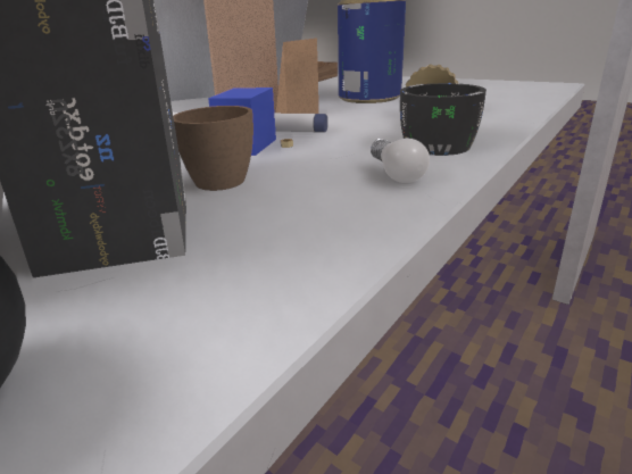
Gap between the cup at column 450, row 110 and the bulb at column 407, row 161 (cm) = 3.2
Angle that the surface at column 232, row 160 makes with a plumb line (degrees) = 13
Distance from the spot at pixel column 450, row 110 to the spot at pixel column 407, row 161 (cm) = 6.9
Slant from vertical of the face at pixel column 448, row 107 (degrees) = 1
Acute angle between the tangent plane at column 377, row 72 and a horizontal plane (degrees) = 90
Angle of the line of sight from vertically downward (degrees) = 61
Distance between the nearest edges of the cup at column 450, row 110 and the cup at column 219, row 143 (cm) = 11.3
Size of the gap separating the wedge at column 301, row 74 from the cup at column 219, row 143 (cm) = 14.1
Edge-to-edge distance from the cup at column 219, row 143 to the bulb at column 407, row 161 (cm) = 7.8
